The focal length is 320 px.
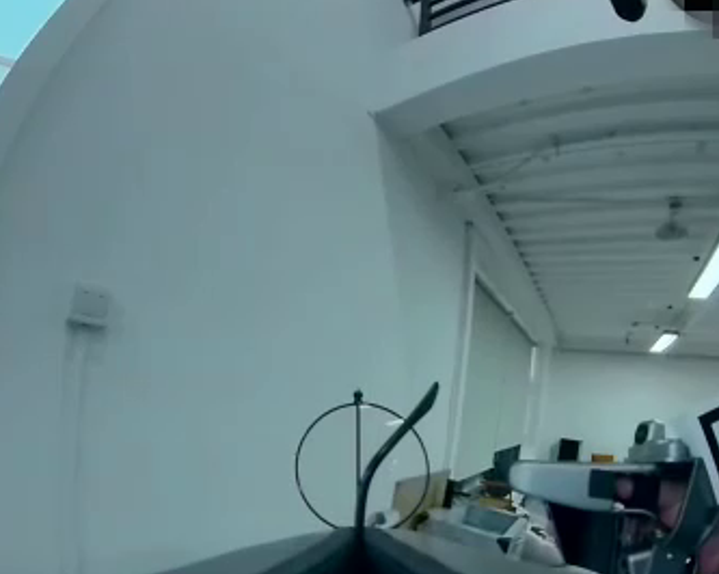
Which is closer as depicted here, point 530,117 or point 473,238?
point 530,117

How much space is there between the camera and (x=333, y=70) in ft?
4.336

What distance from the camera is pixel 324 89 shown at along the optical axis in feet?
4.159

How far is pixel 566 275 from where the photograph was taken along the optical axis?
311.2 cm

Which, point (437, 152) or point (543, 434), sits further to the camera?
point (543, 434)

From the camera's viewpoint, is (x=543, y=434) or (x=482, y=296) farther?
(x=543, y=434)

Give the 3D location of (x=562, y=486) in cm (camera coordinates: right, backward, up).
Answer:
(13.9, -16.9, -12.6)

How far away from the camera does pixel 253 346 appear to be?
0.907 meters

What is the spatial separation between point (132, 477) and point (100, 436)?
0.421ft

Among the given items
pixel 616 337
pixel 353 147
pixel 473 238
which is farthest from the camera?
pixel 616 337

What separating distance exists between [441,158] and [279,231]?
1186mm

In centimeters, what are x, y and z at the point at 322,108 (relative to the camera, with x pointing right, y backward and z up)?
(-13.8, -124.7, 69.8)

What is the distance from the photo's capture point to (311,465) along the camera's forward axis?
1.007 meters

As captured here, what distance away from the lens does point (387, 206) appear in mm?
1524

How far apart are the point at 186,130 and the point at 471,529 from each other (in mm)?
1992

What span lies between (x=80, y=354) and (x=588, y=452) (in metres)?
5.995

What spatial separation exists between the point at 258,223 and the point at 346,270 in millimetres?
405

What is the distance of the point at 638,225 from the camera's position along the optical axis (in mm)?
2080

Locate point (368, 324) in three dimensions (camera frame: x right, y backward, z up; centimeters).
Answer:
(3.6, -133.4, -15.3)

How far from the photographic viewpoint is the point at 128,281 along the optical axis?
669 millimetres

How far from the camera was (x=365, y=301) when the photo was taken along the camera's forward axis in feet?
4.378

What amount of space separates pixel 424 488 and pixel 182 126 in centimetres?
186.5

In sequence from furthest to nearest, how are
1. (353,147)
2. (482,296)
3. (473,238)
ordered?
(482,296) > (473,238) > (353,147)
